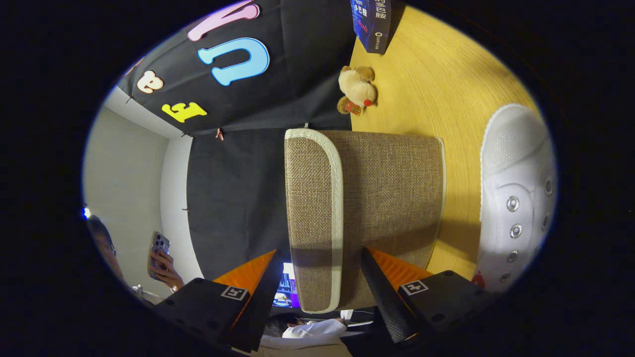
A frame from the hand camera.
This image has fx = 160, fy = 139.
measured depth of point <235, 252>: 40.4 inches
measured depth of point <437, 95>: 5.2 inches
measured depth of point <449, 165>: 5.7 inches
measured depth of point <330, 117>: 39.1 inches
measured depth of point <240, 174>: 43.6 inches
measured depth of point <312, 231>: 5.4 inches
